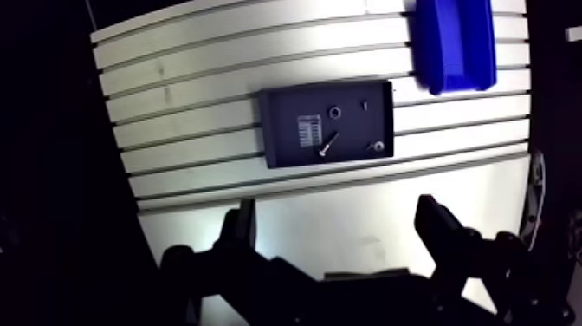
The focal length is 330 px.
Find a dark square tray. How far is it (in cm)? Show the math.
Position in the image: (281, 117)
Endpoints: (261, 129), (392, 116)
Apparent size = √((392 - 261)² + (129 - 116)²) = 132 px
Real size ≈ 21.3 cm
Depth = focal length · real size / apparent size = 330 · 21.3 / 132 = 53.2 cm
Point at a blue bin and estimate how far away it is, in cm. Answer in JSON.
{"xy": [453, 44], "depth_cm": 48.0}
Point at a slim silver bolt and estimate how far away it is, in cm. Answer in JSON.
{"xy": [331, 143], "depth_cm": 53.7}
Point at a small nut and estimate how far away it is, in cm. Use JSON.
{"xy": [335, 113], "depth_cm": 52.4}
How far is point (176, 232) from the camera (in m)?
0.608
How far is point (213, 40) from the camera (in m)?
0.500
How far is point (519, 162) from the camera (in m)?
0.539
